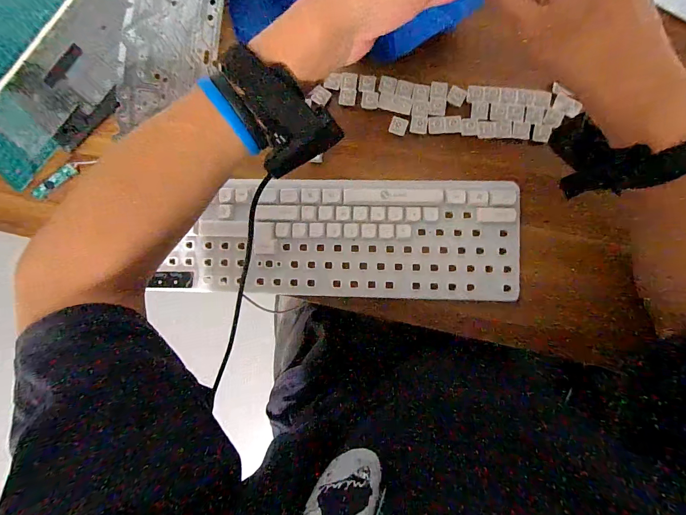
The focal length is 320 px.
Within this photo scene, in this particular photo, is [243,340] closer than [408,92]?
No

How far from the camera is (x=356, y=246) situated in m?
0.355

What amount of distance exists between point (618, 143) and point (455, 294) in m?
0.185

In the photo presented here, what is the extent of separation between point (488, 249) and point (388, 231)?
0.108 metres

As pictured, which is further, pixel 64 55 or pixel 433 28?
pixel 64 55

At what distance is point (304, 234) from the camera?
36.0 centimetres

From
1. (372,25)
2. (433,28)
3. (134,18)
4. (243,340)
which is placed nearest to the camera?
(372,25)

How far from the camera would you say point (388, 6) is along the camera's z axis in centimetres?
22.6

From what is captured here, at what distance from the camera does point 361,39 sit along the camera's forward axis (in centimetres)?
23.2

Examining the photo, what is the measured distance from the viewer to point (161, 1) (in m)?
0.364

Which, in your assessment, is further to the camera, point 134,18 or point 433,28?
point 134,18

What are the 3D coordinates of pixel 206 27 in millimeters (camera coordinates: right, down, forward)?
(-153, -259, 363)

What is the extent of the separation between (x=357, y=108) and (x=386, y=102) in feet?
0.106

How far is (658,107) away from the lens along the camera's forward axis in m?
0.223

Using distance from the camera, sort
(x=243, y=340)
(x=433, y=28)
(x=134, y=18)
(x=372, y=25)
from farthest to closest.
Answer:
(x=243, y=340), (x=134, y=18), (x=433, y=28), (x=372, y=25)

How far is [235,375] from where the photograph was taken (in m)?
0.483

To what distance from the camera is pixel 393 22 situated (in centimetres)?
23.3

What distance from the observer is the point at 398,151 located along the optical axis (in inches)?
14.34

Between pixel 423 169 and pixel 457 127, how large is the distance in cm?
5.5

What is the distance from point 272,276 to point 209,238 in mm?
84

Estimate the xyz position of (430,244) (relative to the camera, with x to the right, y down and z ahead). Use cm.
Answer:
(9.4, -1.4, 34.9)

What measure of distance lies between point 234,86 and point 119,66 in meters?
0.268

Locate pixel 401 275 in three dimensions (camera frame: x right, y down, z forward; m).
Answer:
(0.064, 0.020, 0.352)
